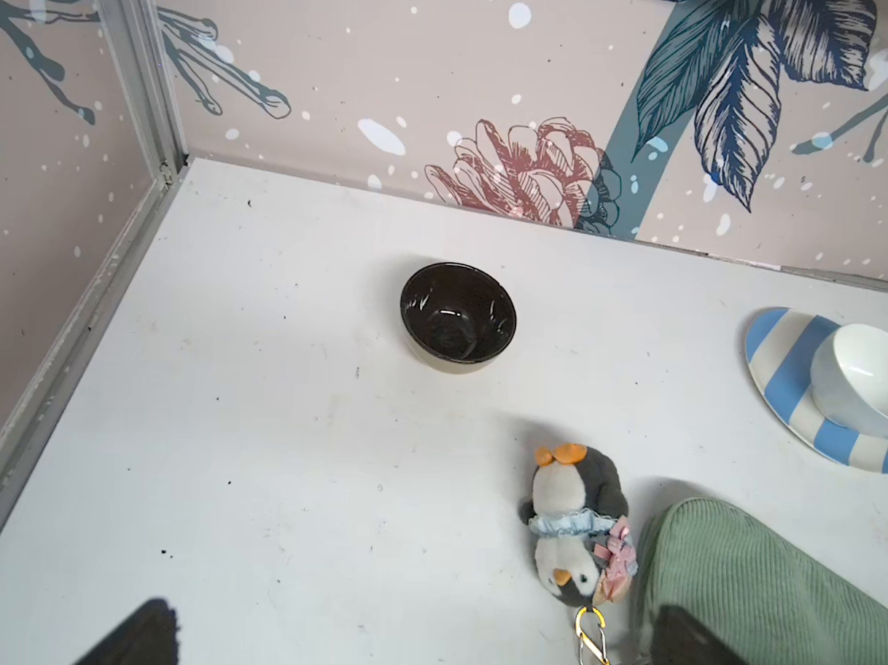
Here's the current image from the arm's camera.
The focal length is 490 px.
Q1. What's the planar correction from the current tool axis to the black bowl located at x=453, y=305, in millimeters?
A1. 37 mm to the right; 107 mm down

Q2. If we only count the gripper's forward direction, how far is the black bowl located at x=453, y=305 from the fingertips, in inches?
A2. 16 in

